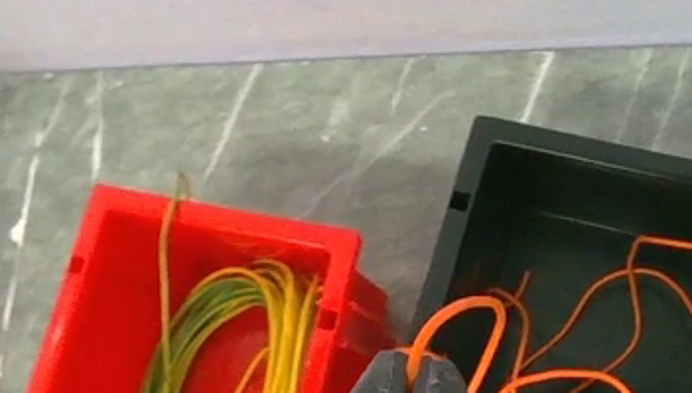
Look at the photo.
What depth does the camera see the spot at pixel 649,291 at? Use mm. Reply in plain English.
The camera is separated from the spot at pixel 649,291 by 354 mm.

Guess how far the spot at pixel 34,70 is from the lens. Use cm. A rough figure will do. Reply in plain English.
The z-distance from the camera to the spot at pixel 34,70 is 50 cm.

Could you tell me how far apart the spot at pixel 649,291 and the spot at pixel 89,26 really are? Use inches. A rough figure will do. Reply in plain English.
Measured point to point, the spot at pixel 649,291 and the spot at pixel 89,26 are 12 in apart.

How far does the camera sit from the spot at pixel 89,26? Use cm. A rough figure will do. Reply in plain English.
Along the camera's viewing axis, the spot at pixel 89,26 is 45 cm out.

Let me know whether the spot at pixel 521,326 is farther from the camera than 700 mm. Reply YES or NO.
NO

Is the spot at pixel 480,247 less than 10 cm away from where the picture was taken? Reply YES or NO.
NO

